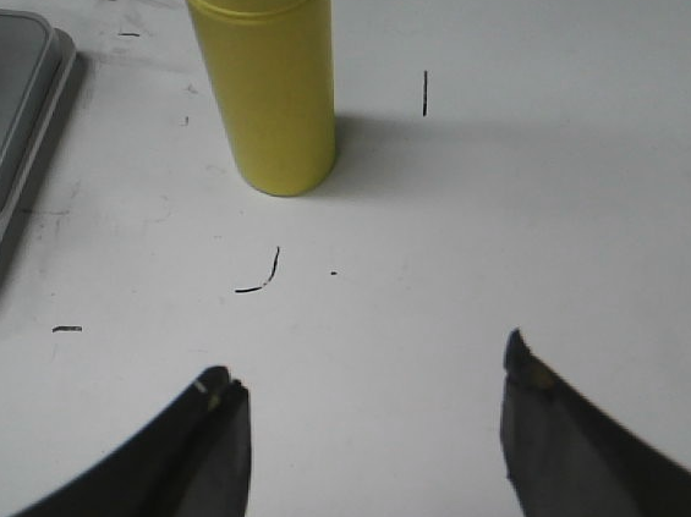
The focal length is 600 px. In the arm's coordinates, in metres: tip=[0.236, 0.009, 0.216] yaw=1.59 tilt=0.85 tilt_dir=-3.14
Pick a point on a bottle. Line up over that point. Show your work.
Bottle: pixel (259, 14)
Where the gripper would land: (368, 501)
Error right in the image ≈ -0.042 m
Error up in the image ≈ 0.166 m
Image right, in the arm's axes = (cos(yaw), sin(yaw)) = (cos(1.59), sin(1.59)) = (-0.019, 1.000)
Image up, in the arm's axes = (-sin(yaw), cos(yaw)) = (-1.000, -0.019)
Move = error right × image right + error up × image up = -0.042 × (-0.019, 1.000) + 0.166 × (-1.000, -0.019) = (-0.165, -0.045) m
Target = tip + move = (0.236, 0.009) + (-0.165, -0.045) = (0.071, -0.036) m
Length of the move = √((-0.165)² + (-0.045)²) = 0.171 m
Lined up before the move (within 0.02 m)? 0.171 ≥ 0.02, so no
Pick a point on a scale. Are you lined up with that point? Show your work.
Scale: pixel (23, 56)
Where the gripper would land: (368, 501)
Error right in the image ≈ -0.202 m
Error up in the image ≈ 0.243 m
Image right, in the arm's axes = (cos(yaw), sin(yaw)) = (cos(1.59), sin(1.59)) = (-0.019, 1.000)
Image up, in the arm's axes = (-sin(yaw), cos(yaw)) = (-1.000, -0.019)
Move = error right × image right + error up × image up = -0.202 × (-0.019, 1.000) + 0.243 × (-1.000, -0.019) = (-0.239, -0.207) m
Target = tip + move = (0.236, 0.009) + (-0.239, -0.207) = (-0.003, -0.198) m
Length of the move = √((-0.239)² + (-0.207)²) = 0.316 m
Lined up (within 0.02 m)? 0.316 ≥ 0.02, so no
